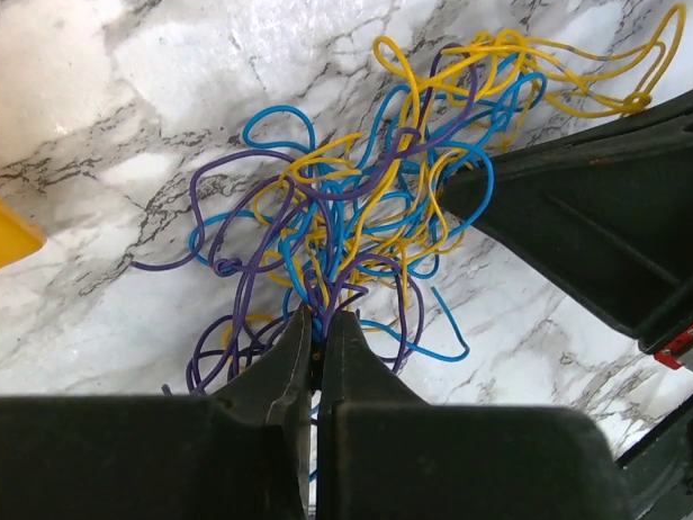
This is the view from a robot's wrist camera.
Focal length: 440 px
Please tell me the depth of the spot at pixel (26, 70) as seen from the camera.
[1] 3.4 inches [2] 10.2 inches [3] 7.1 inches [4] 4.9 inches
[4]
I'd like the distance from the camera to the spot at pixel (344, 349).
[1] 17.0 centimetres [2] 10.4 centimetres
[2]
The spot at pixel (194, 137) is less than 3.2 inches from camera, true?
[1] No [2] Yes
[1]
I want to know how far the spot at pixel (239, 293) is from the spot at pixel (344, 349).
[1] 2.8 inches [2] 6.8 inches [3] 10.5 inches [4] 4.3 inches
[1]
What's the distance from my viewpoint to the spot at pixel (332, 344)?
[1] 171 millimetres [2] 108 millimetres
[2]
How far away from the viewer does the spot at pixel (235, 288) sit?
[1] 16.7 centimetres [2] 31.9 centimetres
[1]
